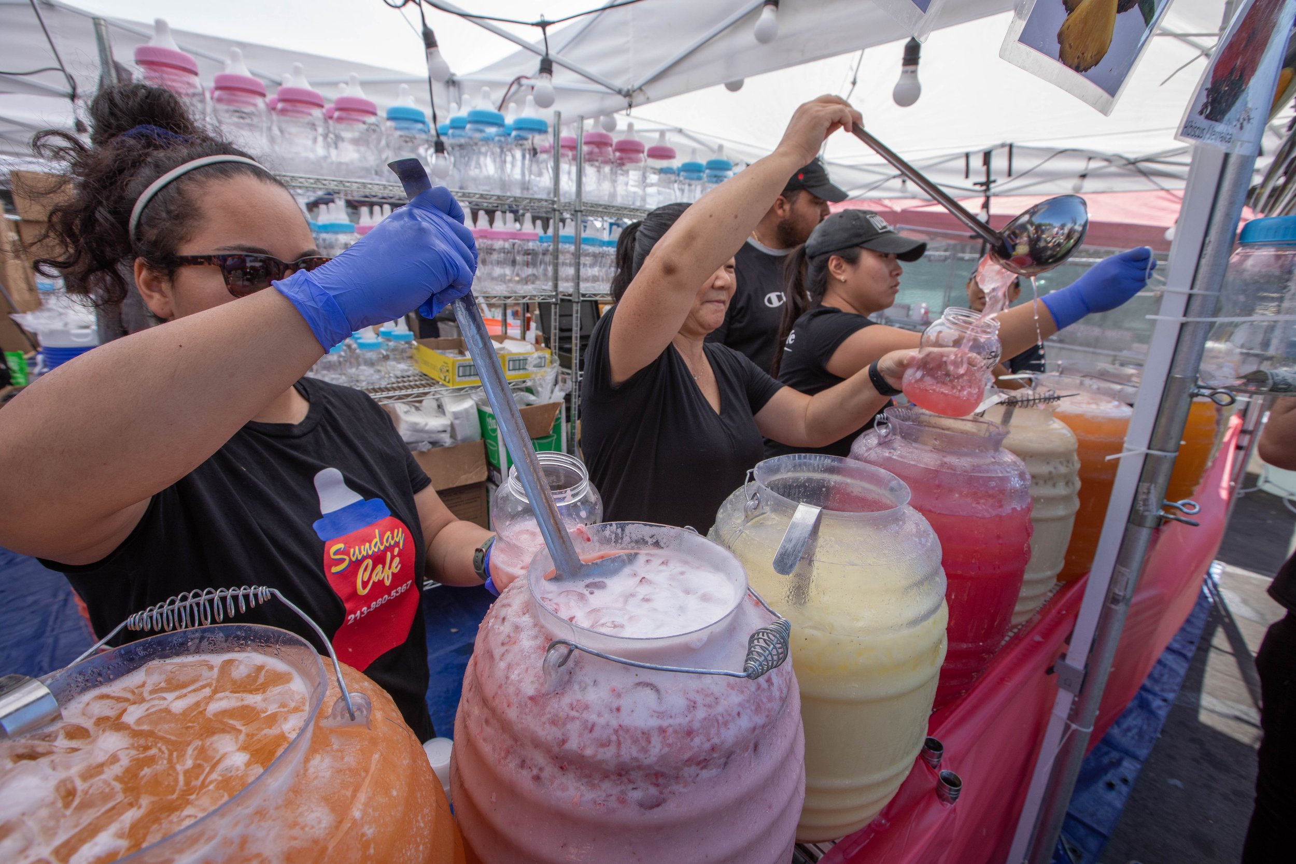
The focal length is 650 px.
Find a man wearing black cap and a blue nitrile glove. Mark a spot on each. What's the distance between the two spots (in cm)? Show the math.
Man wearing black cap: at (769, 263), depth ≈ 168.3 cm
Blue nitrile glove: at (389, 270), depth ≈ 50.3 cm
Difference in the image plane ≈ 59.8 cm
Depth difference = 168.3 - 50.3 = 118.0 cm
Straight-line distance = √(difference in the image plane² + depth difference²) = √(59.8² + 118.0²) = 132.3 cm
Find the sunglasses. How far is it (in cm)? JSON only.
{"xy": [249, 268], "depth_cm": 59.6}
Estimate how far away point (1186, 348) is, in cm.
68.1
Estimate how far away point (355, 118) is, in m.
1.470
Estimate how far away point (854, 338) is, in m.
1.087
